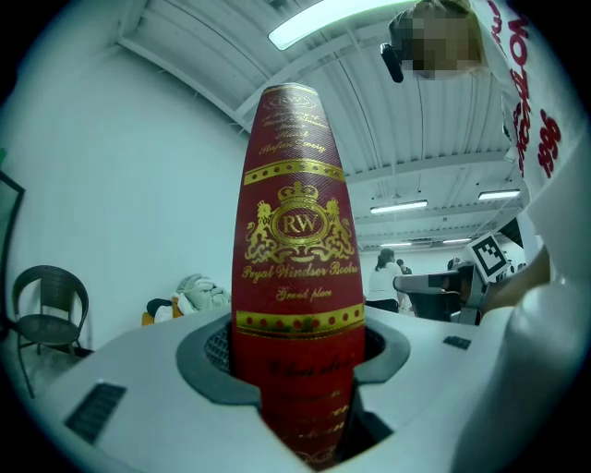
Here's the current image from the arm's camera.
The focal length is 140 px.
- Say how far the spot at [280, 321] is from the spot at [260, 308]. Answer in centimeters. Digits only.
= 1.2
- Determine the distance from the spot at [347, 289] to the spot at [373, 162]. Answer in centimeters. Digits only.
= 264.8
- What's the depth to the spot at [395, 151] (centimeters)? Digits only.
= 171.5
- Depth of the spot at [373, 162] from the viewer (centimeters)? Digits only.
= 201.8
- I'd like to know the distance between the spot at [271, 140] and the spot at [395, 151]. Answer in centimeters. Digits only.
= 257.7
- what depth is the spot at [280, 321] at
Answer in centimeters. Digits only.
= 6.0
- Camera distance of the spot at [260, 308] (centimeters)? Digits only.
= 6.4
